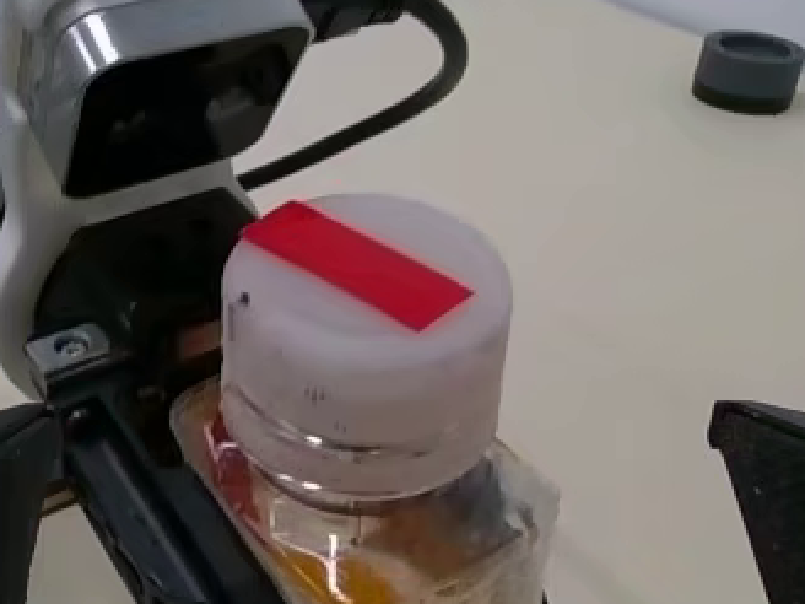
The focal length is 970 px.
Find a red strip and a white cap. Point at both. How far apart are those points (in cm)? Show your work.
Red strip: at (376, 273), depth ≈ 13.4 cm
White cap: at (342, 401), depth ≈ 12.4 cm
Gap across the image ≈ 1.8 cm
Depth gap = 13.4 - 12.4 = 1.0 cm
Total distance = sqrt(gap across the image^2 + depth gap^2) = sqrt(1.8^2 + 1.0^2) = 2.1 cm
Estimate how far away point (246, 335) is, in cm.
13.0
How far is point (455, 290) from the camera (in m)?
0.132
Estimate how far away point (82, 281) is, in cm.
18.5
